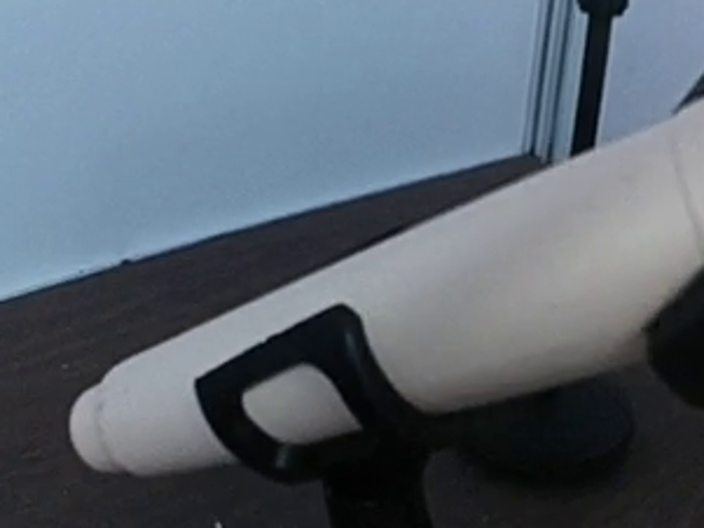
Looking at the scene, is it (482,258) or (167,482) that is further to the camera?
(167,482)

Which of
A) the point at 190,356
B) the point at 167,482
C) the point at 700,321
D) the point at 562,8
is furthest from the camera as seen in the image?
the point at 562,8

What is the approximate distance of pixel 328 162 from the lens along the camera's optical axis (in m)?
0.738

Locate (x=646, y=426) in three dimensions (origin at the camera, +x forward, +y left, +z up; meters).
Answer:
(0.446, -0.176, -0.100)

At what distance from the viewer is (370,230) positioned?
2.231 feet

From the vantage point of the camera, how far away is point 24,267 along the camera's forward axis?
0.604 metres

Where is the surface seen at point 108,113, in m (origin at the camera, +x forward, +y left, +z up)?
(0.599, 0.195, 0.116)

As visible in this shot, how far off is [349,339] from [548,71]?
2.562 feet

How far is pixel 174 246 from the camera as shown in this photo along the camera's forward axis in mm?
680

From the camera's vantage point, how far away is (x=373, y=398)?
0.129 metres

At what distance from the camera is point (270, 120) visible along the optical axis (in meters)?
0.685

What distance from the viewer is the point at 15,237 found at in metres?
0.591

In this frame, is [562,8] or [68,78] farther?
[562,8]

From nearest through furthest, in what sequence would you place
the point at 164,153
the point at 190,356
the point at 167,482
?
the point at 190,356 → the point at 167,482 → the point at 164,153

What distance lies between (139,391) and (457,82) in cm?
66.7

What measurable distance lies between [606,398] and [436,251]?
35.9 cm

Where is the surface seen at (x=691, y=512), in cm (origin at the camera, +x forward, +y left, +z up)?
(37.9, -17.7, -13.6)

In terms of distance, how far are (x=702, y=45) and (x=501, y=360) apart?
69.5 centimetres

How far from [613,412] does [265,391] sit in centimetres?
34.0

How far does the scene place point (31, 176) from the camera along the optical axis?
22.92 inches

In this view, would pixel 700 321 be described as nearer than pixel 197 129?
Yes

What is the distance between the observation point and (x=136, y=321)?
553 millimetres

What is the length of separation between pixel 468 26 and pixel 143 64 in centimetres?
34.1
